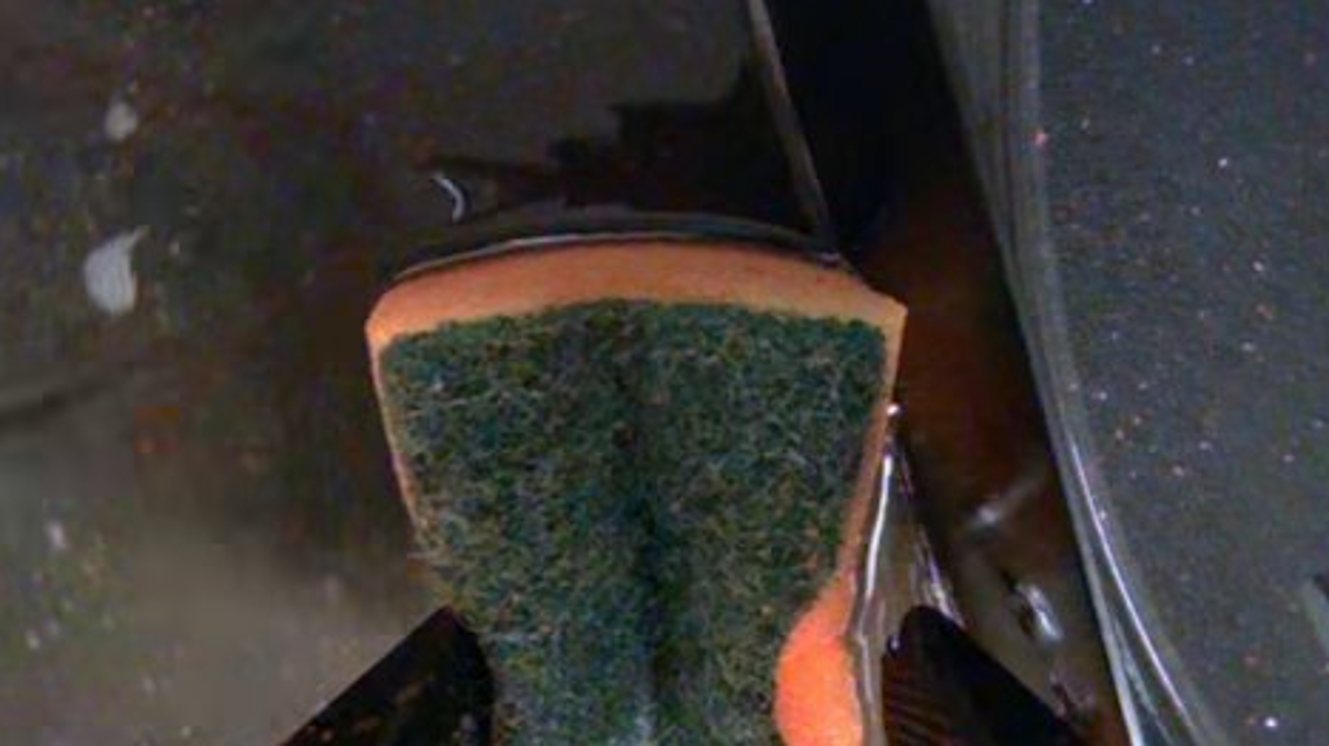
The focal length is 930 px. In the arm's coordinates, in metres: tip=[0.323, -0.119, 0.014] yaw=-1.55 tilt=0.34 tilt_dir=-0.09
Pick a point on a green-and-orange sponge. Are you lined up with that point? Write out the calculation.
Green-and-orange sponge: pixel (621, 525)
Going straight down, the gripper lands at: (678, 656)
Gap right in the image ≈ -0.006 m
Gap up in the image ≈ 0.015 m
Image right, in the arm's axes = (cos(yaw), sin(yaw)) = (cos(-1.55), sin(-1.55)) = (0.021, -1.000)
Image up, in the arm's axes = (-sin(yaw), cos(yaw)) = (1.000, 0.021)
Move = gap right * image right + gap up * image up = -0.006 * (0.021, -1.000) + 0.015 * (1.000, 0.021) = (0.015, 0.006) m
Goal = tip + move = (0.323, -0.119) + (0.015, 0.006) = (0.338, -0.113) m
Length of the move = sqrt(0.015^2 + 0.006^2) = 0.016 m
Lined up (within 0.02 m)? 0.016 < 0.02, so yes
